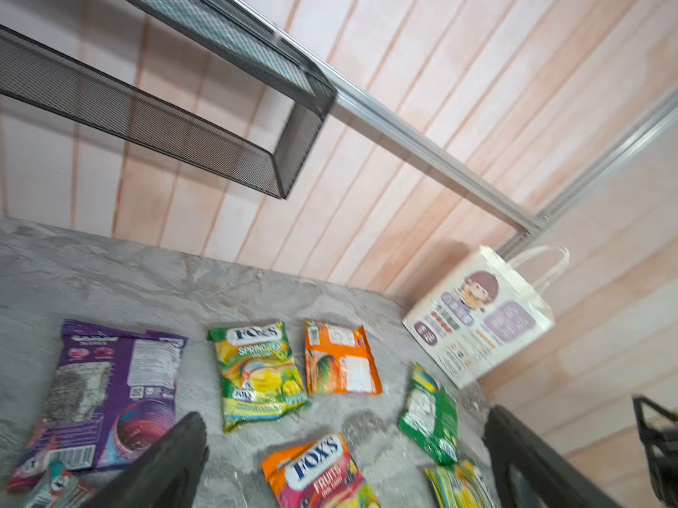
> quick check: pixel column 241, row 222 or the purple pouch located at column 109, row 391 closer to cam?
The purple pouch located at column 109, row 391
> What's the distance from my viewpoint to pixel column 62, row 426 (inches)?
Around 11.3 inches
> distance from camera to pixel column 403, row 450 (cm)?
Around 49.8 centimeters
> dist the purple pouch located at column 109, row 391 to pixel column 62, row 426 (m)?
Around 0.043 meters
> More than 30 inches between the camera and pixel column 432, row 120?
No
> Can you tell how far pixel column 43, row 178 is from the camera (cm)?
Around 39.2 centimeters
